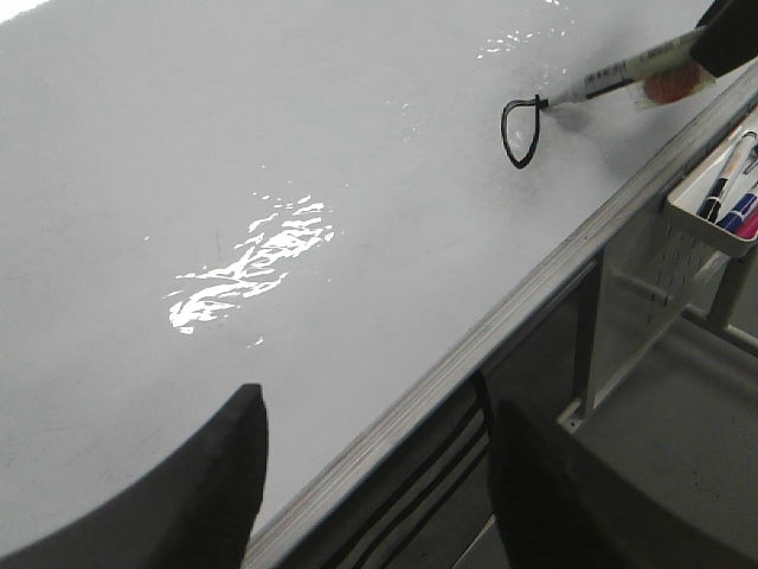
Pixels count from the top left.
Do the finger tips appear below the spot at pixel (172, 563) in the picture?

No.

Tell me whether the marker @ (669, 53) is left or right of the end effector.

Right.

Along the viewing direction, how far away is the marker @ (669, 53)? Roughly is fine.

31 centimeters.

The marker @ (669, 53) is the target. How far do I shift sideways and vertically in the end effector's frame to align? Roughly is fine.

Right: 16 centimeters; up: 6 centimeters.

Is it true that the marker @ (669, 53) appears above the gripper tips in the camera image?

Yes.

